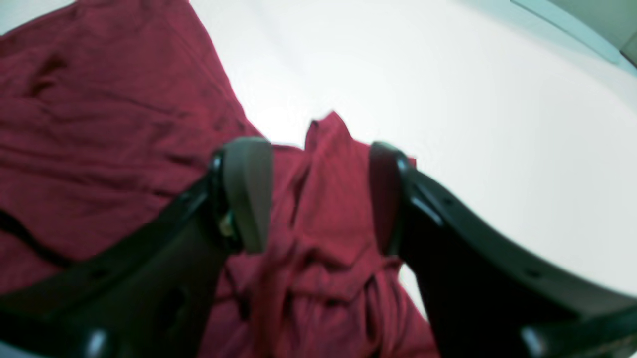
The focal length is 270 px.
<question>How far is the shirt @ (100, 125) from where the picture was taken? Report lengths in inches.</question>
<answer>8.3</answer>
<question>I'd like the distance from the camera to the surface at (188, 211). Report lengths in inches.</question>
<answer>3.0</answer>
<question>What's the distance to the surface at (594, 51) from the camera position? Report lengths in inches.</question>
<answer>14.4</answer>
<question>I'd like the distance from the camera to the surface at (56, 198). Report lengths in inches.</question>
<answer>7.2</answer>
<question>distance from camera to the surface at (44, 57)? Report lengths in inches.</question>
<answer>9.1</answer>
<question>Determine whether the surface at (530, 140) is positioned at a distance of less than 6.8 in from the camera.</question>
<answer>No.</answer>
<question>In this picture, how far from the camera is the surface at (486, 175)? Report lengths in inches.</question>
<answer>9.6</answer>
